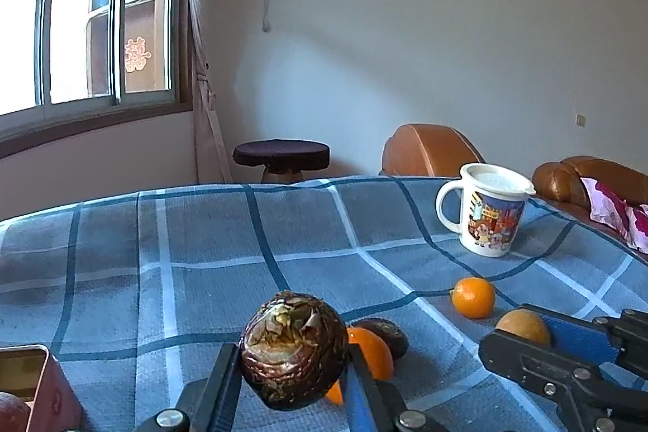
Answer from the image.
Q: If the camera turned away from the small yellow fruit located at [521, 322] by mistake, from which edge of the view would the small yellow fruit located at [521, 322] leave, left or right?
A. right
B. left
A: A. right
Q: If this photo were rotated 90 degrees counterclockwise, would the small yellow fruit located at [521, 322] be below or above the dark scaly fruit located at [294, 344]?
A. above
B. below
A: A. above
